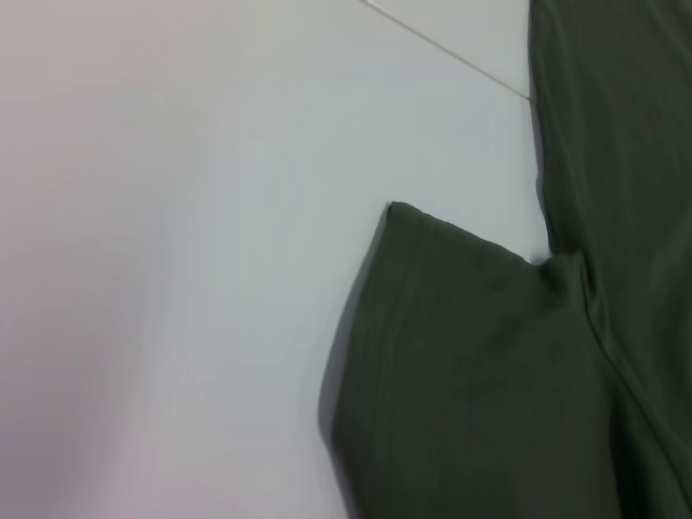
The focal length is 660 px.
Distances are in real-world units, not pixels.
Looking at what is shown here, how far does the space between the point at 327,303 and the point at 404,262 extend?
0.04 meters

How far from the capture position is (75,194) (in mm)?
197

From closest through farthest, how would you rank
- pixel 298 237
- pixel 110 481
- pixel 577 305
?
pixel 110 481 < pixel 298 237 < pixel 577 305

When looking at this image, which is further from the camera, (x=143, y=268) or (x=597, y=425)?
(x=597, y=425)

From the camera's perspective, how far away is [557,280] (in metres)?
0.29

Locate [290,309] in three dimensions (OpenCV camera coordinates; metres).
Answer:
(-0.016, 0.015, 0.215)

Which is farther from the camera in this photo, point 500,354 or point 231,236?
point 500,354

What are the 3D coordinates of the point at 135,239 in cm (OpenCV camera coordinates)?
(-6.1, -0.7, 19.9)

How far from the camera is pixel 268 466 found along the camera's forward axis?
0.617ft

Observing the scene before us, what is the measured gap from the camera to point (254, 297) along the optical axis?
0.690 feet

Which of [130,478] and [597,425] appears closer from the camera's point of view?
[130,478]

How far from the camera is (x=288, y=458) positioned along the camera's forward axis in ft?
0.63

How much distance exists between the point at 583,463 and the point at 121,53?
0.725 ft

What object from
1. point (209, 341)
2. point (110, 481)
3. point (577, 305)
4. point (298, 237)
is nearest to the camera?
point (110, 481)

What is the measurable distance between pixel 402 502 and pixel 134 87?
16.1 centimetres

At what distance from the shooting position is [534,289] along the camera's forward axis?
27.8cm

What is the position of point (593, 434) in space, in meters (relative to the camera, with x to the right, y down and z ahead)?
(0.097, 0.065, 0.254)

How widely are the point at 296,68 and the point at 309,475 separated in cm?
16.0

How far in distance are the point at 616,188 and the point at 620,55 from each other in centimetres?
11.9

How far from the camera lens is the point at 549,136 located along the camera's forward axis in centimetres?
33.4

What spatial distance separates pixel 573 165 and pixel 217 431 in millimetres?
232

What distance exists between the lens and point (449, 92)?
0.31 metres

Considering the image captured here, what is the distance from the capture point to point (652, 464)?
0.25m
